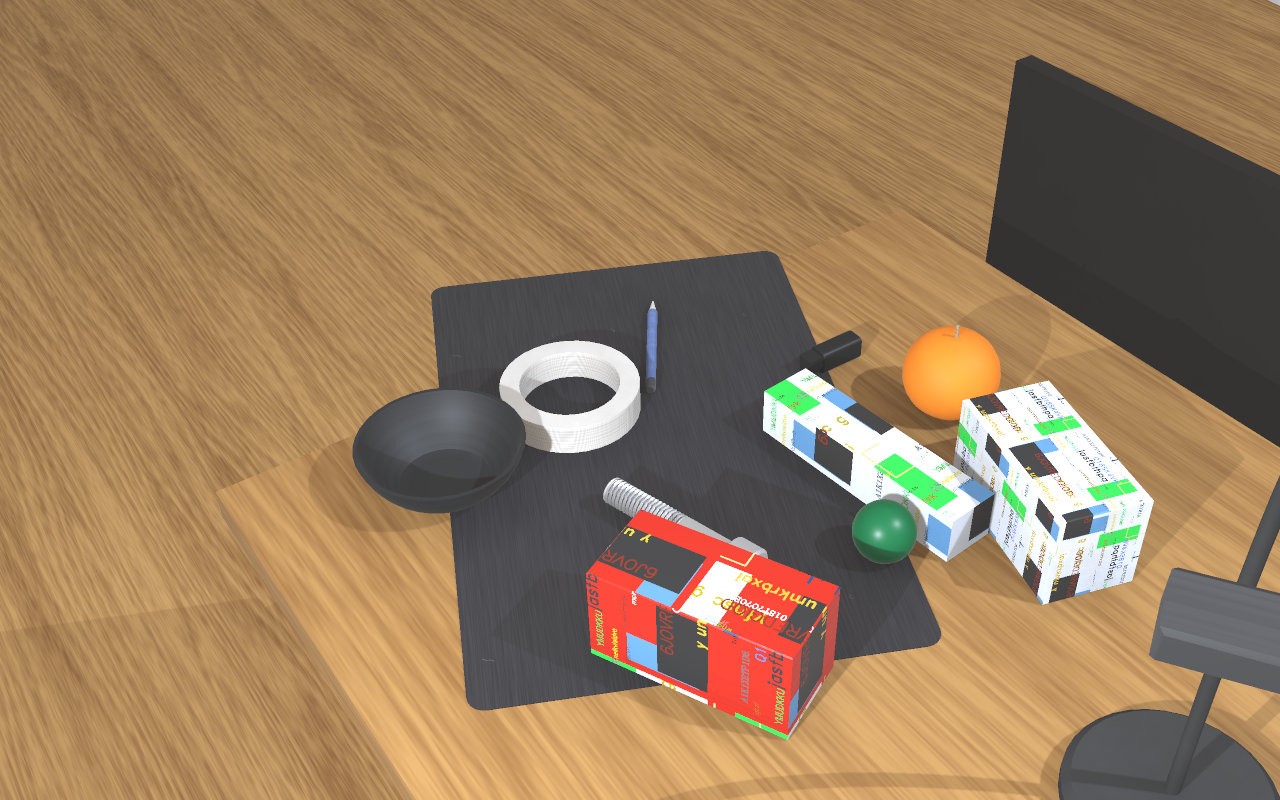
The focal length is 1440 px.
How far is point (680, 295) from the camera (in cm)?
120.7
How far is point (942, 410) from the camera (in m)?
1.045
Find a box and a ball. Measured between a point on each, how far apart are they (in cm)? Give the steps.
Box: pixel (877, 461), depth ≈ 98.1 cm
Ball: pixel (884, 531), depth ≈ 93.1 cm
Offset across the image ≈ 4.3 cm
Depth offset = 98.1 - 93.1 = 5.0 cm
Distance = √(offset across the image² + depth offset²) = √(4.3² + 5.0²) = 6.6 cm
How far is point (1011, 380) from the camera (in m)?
1.109
